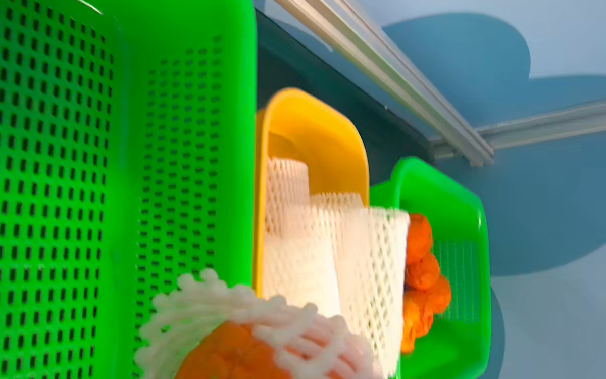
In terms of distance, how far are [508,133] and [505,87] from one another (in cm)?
15.4

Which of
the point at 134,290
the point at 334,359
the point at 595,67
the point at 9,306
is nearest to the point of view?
the point at 334,359

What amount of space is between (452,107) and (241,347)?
62.2 cm

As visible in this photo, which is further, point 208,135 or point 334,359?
point 208,135

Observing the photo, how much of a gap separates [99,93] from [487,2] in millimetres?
397

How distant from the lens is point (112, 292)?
0.21 metres

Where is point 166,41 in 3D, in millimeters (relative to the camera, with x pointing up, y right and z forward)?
(90, -90, 215)

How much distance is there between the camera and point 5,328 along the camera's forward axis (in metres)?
0.17

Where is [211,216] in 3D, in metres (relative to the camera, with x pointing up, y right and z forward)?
(-0.015, -0.053, 0.187)

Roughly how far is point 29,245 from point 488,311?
2.044 feet

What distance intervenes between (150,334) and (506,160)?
0.75 m

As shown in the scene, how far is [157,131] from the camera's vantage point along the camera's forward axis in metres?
0.21

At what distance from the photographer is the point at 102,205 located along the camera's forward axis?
0.21 meters

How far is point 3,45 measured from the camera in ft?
0.58

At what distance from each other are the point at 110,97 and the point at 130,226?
84mm

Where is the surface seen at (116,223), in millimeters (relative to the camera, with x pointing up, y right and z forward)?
(-22, -128, 219)

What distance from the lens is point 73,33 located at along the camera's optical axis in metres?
0.21

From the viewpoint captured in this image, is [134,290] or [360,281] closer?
[134,290]

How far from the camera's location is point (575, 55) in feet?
1.58

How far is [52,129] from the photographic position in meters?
0.20

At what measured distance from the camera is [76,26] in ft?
0.68

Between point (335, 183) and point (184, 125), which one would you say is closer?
point (184, 125)

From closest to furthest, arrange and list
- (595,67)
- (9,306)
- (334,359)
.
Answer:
(334,359), (9,306), (595,67)
